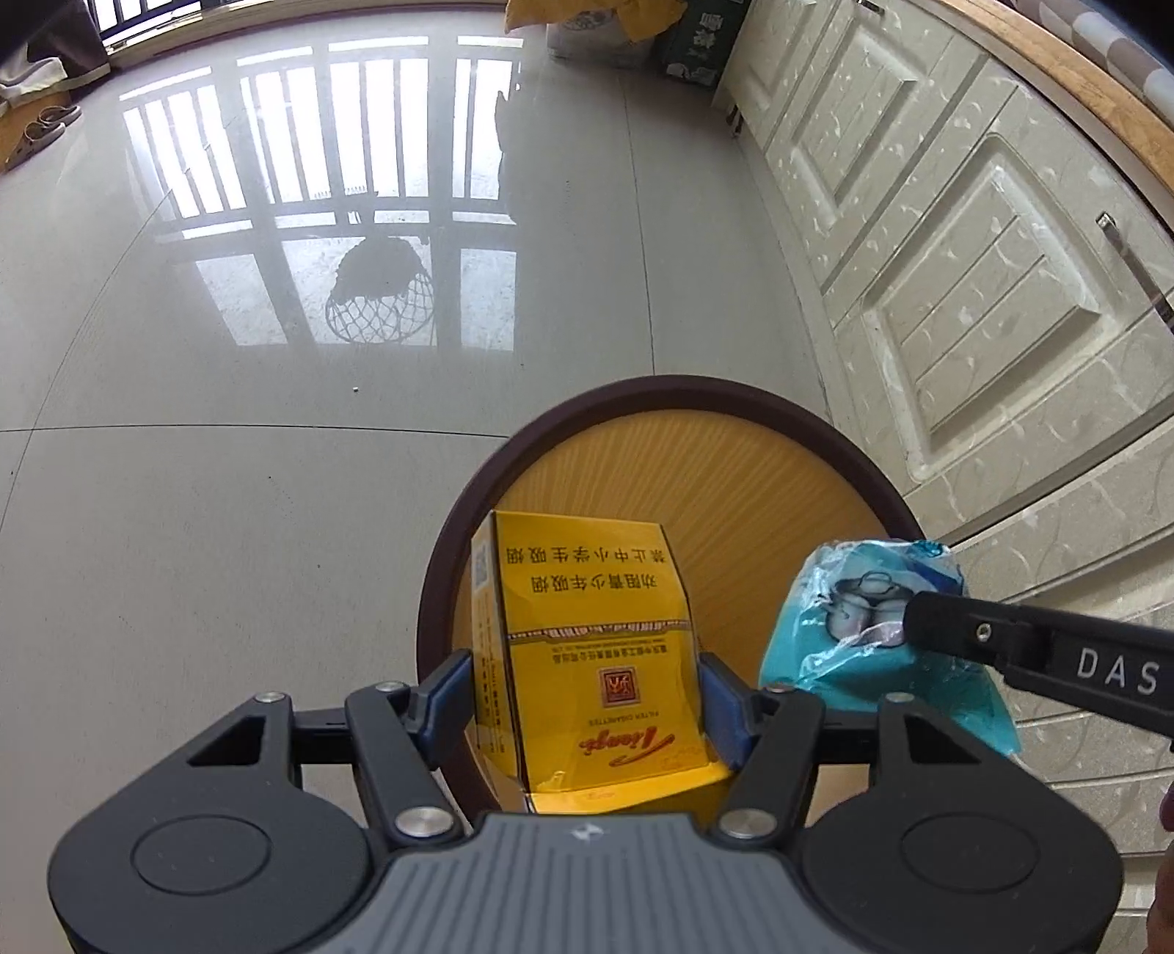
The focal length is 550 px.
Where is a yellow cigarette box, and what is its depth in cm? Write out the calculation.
Location: (585, 647)
Edge pixels: (474, 664), (697, 655)
Apparent size = sqrt((697 - 474)**2 + (664 - 655)**2) = 223 px
Physical size ~ 5.8 cm
Depth = focal length * physical size / apparent size = 550 * 5.8 / 223 = 14.3 cm
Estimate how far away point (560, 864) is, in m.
0.053
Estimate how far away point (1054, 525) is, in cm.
27.2
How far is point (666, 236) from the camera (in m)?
0.683
